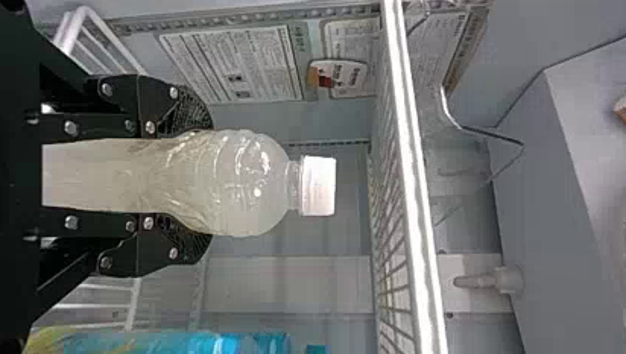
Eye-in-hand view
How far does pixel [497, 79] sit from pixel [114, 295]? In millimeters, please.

approx 500 millimeters

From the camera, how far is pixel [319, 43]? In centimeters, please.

Pixel [319, 43] sits about 35.4 centimeters away.

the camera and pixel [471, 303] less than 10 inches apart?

No.

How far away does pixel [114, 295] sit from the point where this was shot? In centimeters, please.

Roughly 33.5 centimeters.

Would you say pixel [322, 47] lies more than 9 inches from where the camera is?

Yes.

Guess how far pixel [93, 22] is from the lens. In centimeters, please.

Roughly 31.0 centimeters from the viewpoint.

